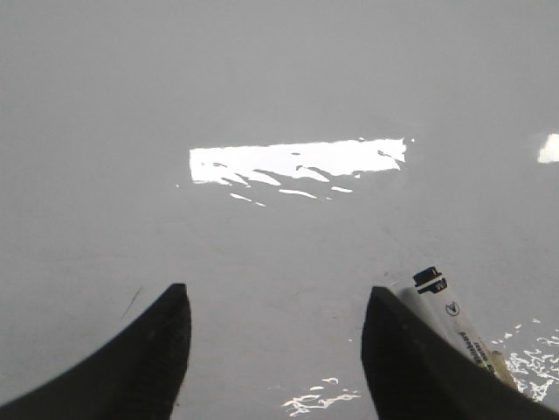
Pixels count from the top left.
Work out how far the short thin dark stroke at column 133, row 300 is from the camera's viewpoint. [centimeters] 21.2
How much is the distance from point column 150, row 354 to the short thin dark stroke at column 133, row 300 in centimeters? 14.1
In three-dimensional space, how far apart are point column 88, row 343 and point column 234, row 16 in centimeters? 20.4
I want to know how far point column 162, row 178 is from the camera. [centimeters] 23.4
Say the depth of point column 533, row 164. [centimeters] 28.2
